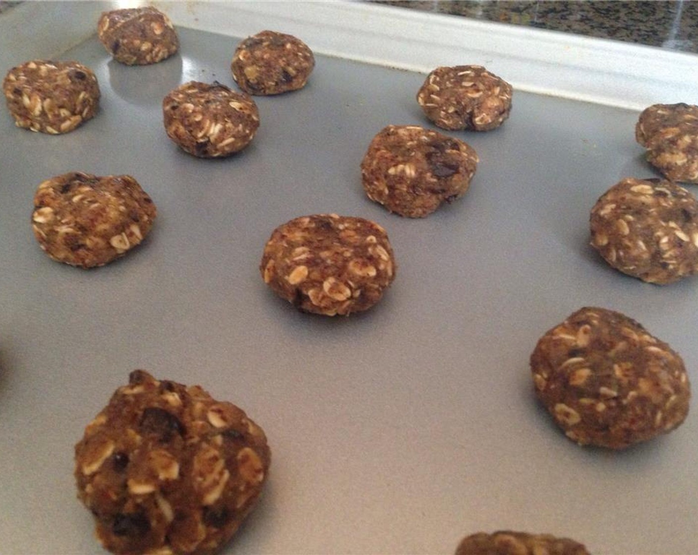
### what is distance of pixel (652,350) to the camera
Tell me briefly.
Looks like 248 millimeters.

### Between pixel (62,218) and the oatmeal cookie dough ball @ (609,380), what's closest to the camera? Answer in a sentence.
The closer one is the oatmeal cookie dough ball @ (609,380).

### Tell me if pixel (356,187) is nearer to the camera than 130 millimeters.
no

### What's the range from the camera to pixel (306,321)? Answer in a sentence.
It's roughly 277 millimeters from the lens.

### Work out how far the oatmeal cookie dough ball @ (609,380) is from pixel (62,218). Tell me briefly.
Roughly 161 millimeters in a straight line.

